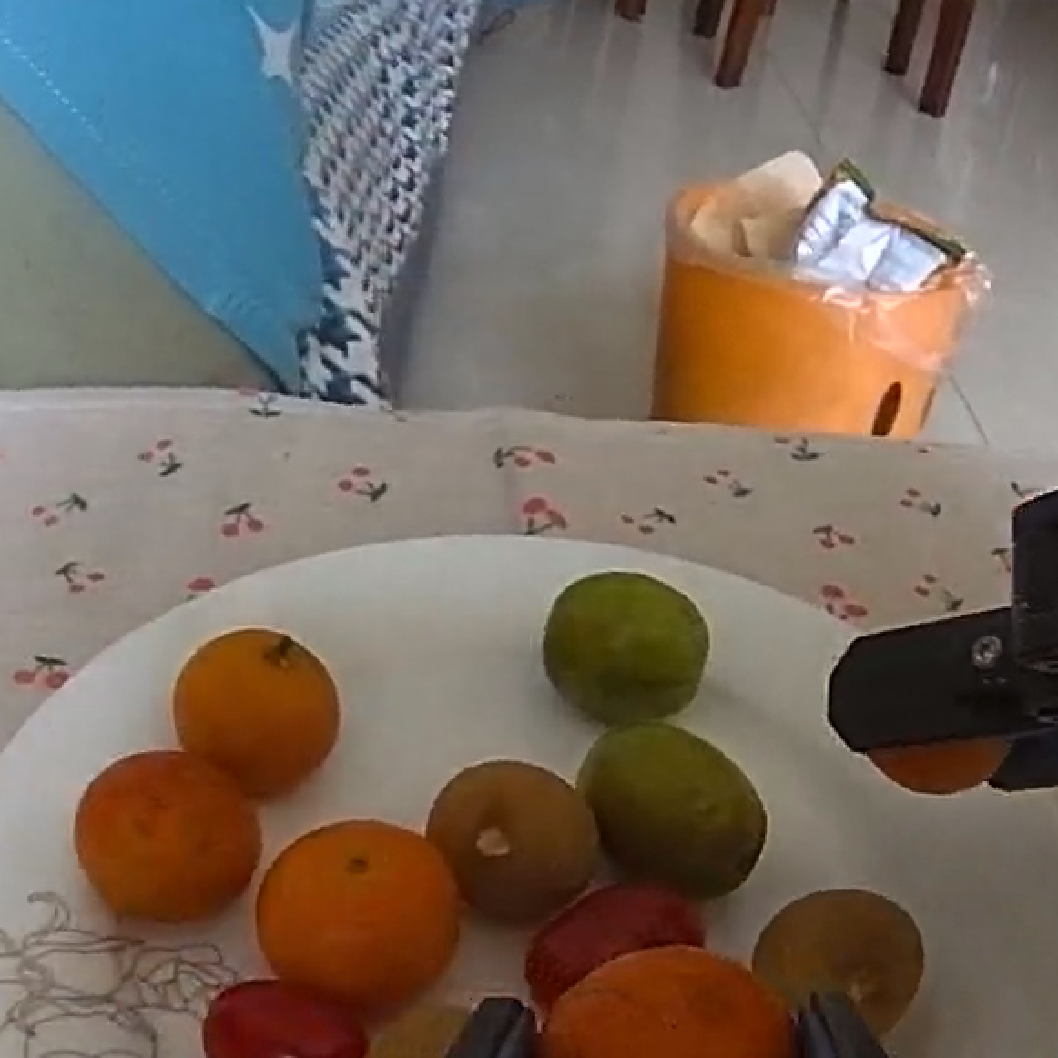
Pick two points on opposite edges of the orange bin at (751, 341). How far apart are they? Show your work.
Real size ≈ 17.7 cm
Edge pixels: (662, 301), (961, 332)
Size in pixels = sqrt((961 - 662)^2 + (332 - 301)^2) = 301 px
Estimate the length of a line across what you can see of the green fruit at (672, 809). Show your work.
Real size ≈ 3.4 cm
Edge pixels: (583, 765), (759, 853)
Size in pixels = sqrt((759 - 583)^2 + (853 - 765)^2) = 197 px
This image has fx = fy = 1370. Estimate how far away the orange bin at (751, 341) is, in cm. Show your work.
Distance from the camera = focal length * real size / size in pixels = 1370 * 17.7 / 301 = 80.6 cm
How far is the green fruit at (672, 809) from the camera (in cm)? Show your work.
Distance from the camera = focal length * real size / size in pixels = 1370 * 3.4 / 197 = 23.6 cm
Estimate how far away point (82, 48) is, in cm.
27.9
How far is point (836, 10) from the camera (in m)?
2.668
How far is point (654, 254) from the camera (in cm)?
138.7
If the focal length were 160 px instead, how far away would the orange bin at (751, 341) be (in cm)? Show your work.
Distance from the camera = focal length * real size / size in pixels = 160 * 17.7 / 301 = 9.4 cm
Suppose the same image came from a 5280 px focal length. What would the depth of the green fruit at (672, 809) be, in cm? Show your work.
Distance from the camera = focal length * real size / size in pixels = 5280 * 3.4 / 197 = 91.1 cm
